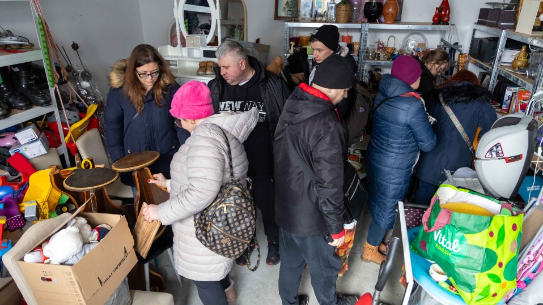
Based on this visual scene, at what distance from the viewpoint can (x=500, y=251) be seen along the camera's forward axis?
3.81 feet

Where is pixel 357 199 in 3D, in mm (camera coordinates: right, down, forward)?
(437, 238, 1757)

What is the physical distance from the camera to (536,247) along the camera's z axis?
1302mm

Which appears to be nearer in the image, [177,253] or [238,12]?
[177,253]

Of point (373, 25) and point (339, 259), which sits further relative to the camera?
point (373, 25)

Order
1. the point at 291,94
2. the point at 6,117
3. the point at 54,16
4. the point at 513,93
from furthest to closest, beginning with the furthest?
the point at 54,16
the point at 513,93
the point at 6,117
the point at 291,94

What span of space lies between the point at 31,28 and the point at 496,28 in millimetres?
4021

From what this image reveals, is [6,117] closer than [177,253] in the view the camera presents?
No

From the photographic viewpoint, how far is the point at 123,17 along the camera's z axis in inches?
175

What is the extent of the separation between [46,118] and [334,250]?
92.1 inches

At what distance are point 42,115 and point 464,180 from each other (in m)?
2.81

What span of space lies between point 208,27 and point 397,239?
3.69 metres

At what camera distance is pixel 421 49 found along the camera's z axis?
4.02 meters

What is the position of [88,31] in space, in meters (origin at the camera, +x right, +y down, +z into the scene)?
(-2.01, -1.33, 3.81)

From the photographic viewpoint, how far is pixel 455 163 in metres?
2.27

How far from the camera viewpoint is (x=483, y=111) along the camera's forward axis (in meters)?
2.13

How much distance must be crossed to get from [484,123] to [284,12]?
118 inches

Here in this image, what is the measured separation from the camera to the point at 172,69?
143 inches

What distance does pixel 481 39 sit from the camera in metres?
3.16

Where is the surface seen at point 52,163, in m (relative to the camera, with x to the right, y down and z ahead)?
(-1.49, 0.07, 2.37)

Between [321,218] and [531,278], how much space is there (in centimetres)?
86

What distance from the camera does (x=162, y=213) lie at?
1525 millimetres

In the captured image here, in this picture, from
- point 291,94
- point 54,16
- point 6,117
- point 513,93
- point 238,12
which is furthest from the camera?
point 238,12
